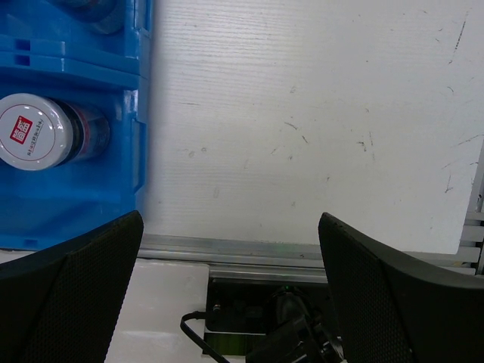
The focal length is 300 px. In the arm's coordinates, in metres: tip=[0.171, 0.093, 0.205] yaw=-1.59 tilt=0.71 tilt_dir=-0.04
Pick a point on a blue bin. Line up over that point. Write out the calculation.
Blue bin: at (35, 28)
Where the gripper would land: (233, 170)
Gap right in the picture ≈ -0.205 m
Gap up in the picture ≈ 0.148 m
Picture right, in the arm's axes = (cos(yaw), sin(yaw)) = (cos(-1.59), sin(-1.59)) = (-0.019, -1.000)
Picture up, in the arm's axes = (-sin(yaw), cos(yaw)) = (1.000, -0.019)
Move = gap right × picture right + gap up × picture up = -0.205 × (-0.019, -1.000) + 0.148 × (1.000, -0.019) = (0.152, 0.202) m
Target = tip + move = (0.171, 0.093) + (0.152, 0.202) = (0.323, 0.295) m
Length of the move = √(0.152² + 0.202²) = 0.253 m
Lined up before moving (within 0.02 m)? 0.253 ≥ 0.02, so no
